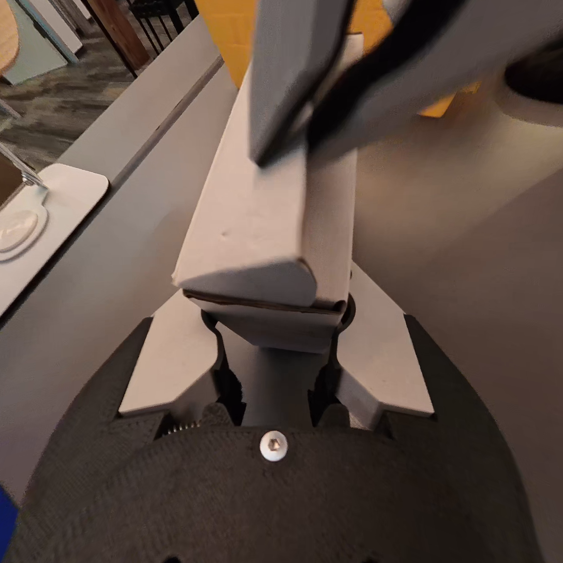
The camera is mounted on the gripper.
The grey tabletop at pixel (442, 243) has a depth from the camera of 6.8 in.
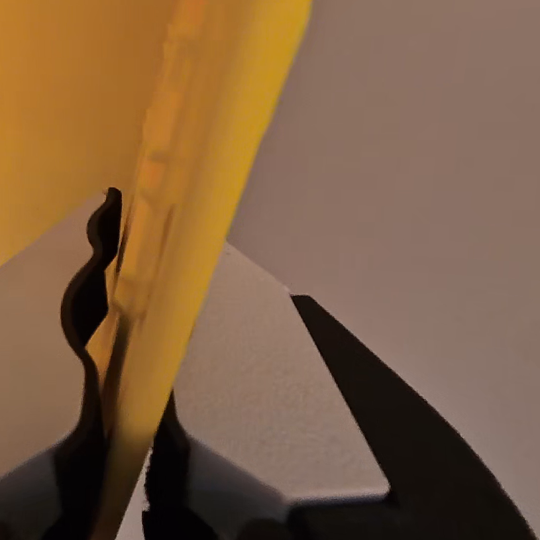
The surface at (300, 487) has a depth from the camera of 2.7 in.
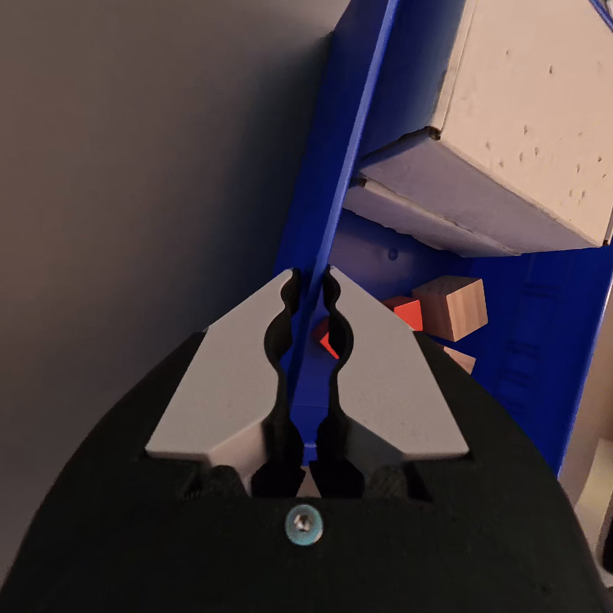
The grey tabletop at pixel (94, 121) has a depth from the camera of 6.7 in.
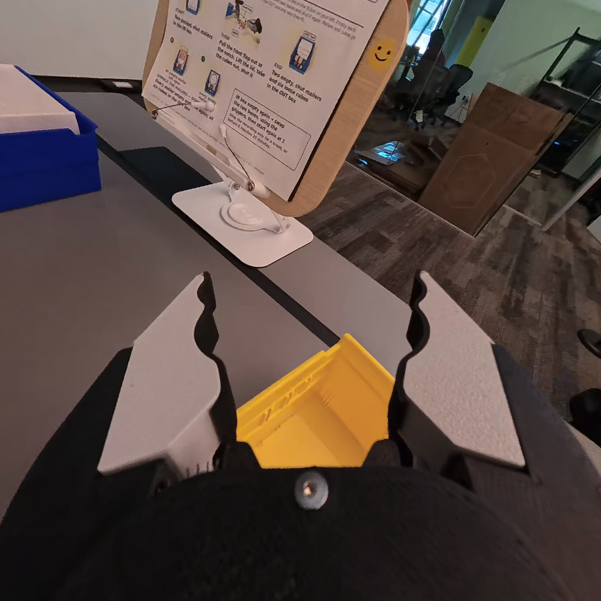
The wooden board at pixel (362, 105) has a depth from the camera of 10.8 in.
